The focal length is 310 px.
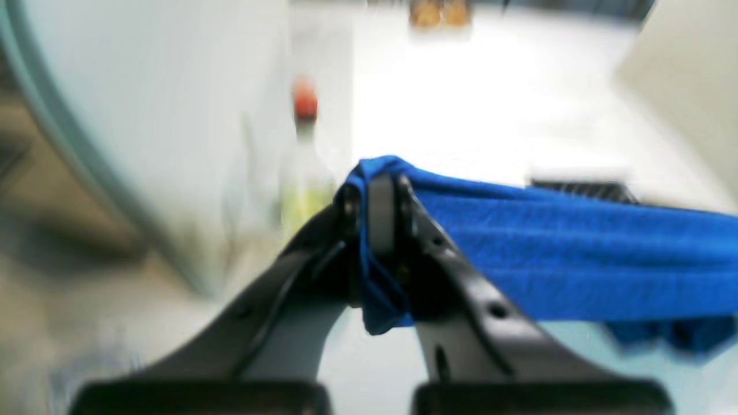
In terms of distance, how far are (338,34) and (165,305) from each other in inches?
34.14

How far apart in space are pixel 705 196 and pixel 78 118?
0.86 meters

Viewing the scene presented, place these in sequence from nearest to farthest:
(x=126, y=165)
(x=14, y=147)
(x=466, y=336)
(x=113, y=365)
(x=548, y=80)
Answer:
(x=466, y=336) < (x=126, y=165) < (x=113, y=365) < (x=14, y=147) < (x=548, y=80)

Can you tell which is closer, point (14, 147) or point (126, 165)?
point (126, 165)

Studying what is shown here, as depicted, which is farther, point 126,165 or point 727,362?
point 727,362

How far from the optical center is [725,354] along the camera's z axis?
0.38 m

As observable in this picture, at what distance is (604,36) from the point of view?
3.313ft

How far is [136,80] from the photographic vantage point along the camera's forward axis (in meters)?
0.21

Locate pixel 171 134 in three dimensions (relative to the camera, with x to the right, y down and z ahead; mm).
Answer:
(-169, -64, 259)

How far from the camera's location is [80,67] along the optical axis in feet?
0.54

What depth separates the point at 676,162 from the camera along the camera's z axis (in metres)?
0.62

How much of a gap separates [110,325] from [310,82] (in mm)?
621

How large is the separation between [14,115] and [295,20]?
0.74m

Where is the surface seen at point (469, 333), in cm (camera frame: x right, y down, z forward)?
(1.9, 2.4, 6.2)

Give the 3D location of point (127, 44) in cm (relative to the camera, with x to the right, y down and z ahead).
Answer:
(-16.2, -10.9, 20.2)

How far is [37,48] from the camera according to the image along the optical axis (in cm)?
14.3

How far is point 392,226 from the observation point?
10.0 centimetres

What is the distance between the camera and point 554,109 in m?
0.73

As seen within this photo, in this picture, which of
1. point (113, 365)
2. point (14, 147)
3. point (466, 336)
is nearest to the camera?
point (466, 336)

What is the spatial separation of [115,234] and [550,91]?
942 mm

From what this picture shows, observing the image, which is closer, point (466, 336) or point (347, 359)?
point (466, 336)

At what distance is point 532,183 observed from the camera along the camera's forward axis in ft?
1.87

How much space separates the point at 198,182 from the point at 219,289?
159mm
